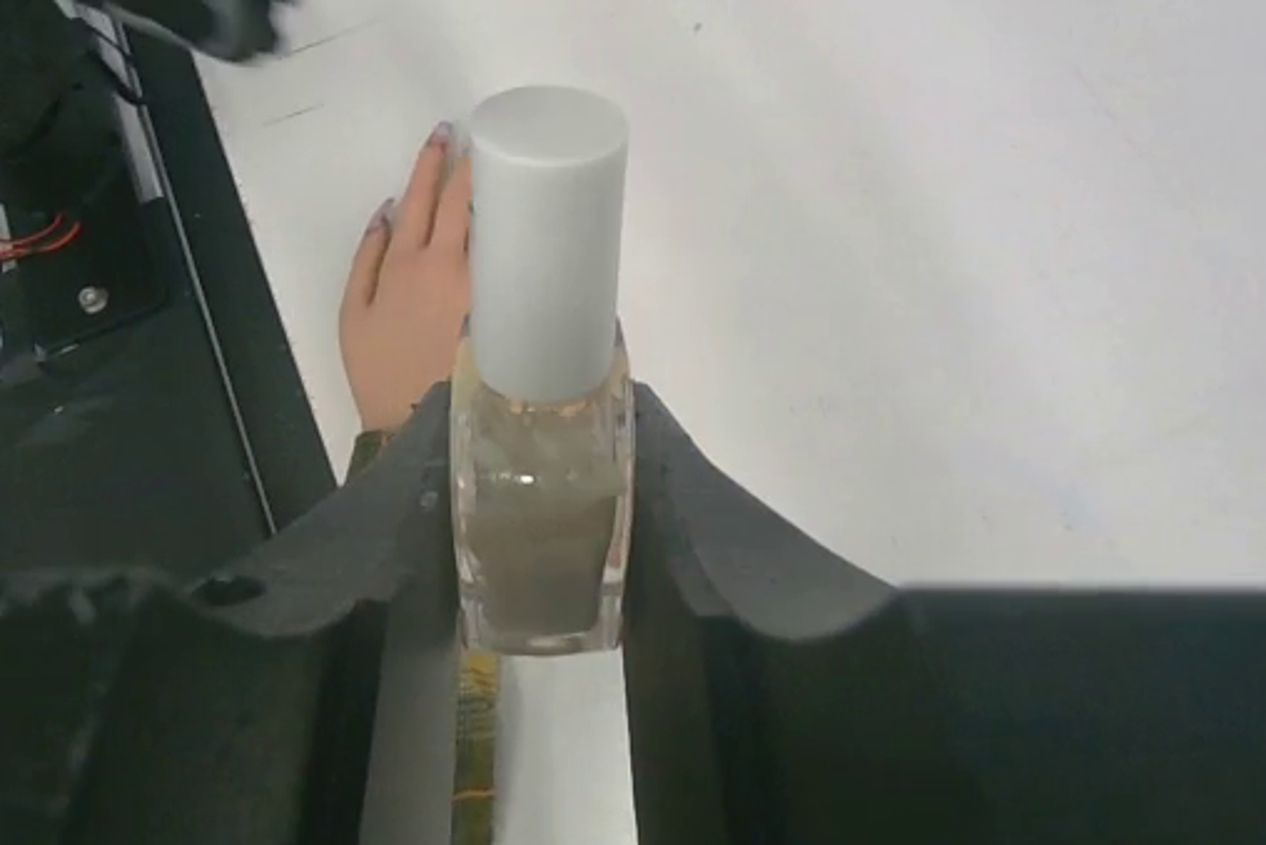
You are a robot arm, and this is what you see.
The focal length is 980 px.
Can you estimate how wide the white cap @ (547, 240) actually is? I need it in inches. Approx. 0.6 inches
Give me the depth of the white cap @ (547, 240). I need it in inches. Approx. 3.9 inches
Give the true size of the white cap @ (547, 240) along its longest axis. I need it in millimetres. Approx. 35 millimetres
